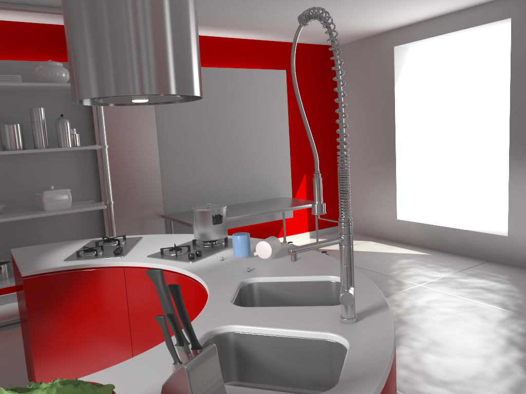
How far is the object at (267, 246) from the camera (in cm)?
205.2
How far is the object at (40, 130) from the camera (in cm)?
370.2
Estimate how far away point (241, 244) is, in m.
2.06
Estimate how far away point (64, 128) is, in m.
3.70
